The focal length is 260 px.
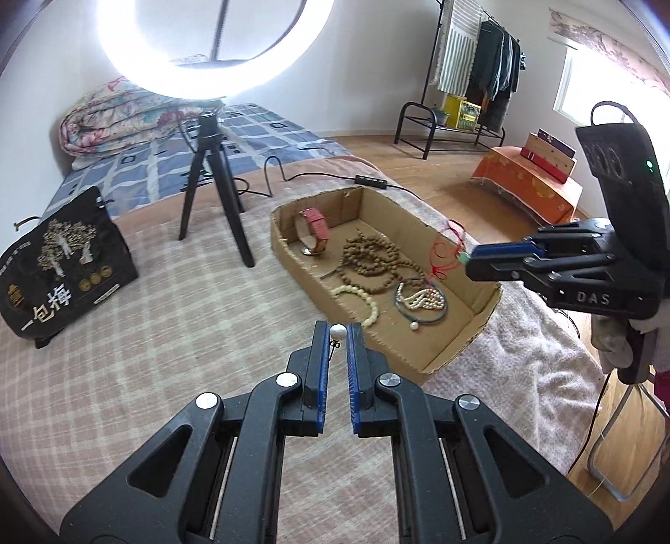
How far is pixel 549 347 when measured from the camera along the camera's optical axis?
26.6 cm

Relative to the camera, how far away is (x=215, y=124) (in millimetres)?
247

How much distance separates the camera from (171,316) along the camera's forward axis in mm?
252

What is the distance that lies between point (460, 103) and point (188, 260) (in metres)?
2.186

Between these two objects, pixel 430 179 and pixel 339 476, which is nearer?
pixel 339 476

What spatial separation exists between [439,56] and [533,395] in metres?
1.999

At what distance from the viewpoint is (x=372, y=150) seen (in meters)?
1.662

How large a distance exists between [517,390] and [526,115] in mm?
3027

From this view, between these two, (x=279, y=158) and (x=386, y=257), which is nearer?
(x=386, y=257)

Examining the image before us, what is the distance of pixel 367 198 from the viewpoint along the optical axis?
0.391 meters

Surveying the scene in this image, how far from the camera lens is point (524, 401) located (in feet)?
0.693

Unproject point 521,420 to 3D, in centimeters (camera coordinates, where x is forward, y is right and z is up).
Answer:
(19.5, 21.2, -17.8)

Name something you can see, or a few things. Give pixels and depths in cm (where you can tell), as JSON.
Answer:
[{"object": "cardboard tray", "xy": [482, 322], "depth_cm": 22.6}, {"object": "orange-covered box", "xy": [528, 184], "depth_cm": 118.5}, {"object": "checked bed cover", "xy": [168, 293], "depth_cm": 27.4}, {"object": "pearl earring", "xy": [337, 333]}]

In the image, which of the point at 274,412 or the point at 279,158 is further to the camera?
the point at 279,158

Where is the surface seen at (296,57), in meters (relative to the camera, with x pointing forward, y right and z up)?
(0.230, -0.046, 0.244)

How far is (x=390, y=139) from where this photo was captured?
1.953 meters

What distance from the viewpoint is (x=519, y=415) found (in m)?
0.200

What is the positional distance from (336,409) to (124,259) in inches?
12.12
